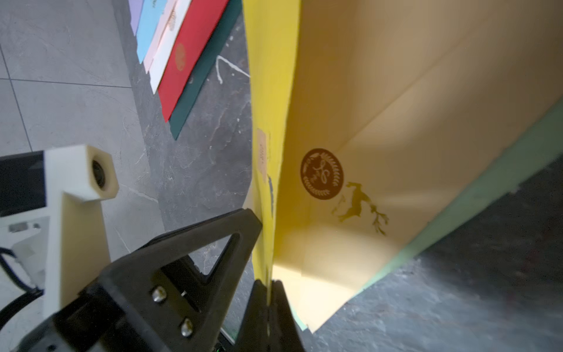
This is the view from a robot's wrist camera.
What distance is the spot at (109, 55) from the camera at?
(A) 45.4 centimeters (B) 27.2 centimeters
A
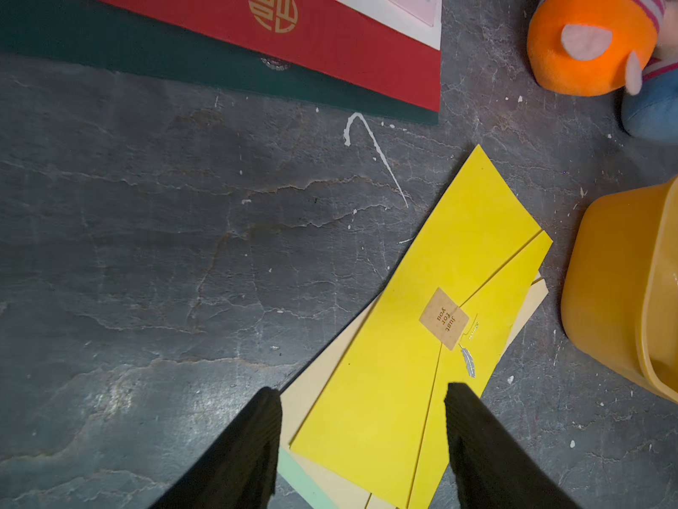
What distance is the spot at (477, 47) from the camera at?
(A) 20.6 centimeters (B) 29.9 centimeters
A
